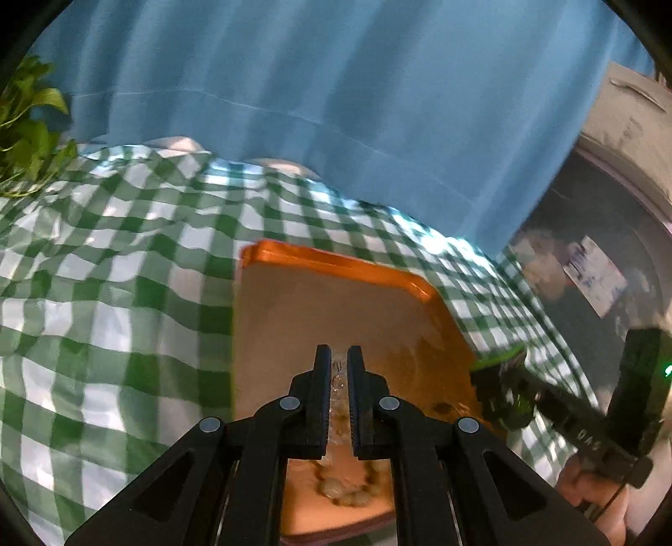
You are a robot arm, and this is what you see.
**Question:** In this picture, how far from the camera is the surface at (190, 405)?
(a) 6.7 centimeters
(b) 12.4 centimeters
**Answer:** (b) 12.4 centimeters

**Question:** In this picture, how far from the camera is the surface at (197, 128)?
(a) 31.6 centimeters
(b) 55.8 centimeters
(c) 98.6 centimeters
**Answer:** (a) 31.6 centimeters

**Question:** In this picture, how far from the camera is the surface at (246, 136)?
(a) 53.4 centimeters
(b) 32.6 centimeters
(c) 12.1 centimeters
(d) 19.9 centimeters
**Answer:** (b) 32.6 centimeters

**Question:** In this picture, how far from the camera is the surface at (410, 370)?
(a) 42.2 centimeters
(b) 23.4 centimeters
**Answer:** (b) 23.4 centimeters

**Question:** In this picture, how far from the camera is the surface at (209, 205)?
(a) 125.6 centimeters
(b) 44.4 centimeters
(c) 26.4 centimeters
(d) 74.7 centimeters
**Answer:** (c) 26.4 centimeters

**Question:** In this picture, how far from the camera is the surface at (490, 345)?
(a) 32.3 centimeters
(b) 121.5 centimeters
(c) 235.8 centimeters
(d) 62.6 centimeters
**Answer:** (a) 32.3 centimeters

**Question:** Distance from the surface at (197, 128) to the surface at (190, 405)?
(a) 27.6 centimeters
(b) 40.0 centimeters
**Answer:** (b) 40.0 centimeters

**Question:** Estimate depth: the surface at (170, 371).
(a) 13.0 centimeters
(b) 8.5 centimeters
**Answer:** (a) 13.0 centimeters

